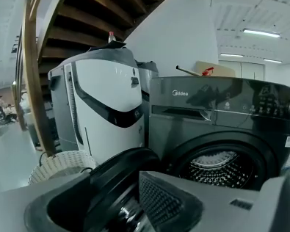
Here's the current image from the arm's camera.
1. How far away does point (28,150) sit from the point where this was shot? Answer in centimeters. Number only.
111.4
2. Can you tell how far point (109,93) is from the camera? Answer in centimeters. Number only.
58.7
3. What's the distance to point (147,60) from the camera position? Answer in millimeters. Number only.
1671
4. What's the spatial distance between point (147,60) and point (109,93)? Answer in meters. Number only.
1.337
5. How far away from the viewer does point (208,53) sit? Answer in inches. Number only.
56.7
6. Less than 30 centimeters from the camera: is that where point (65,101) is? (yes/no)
no
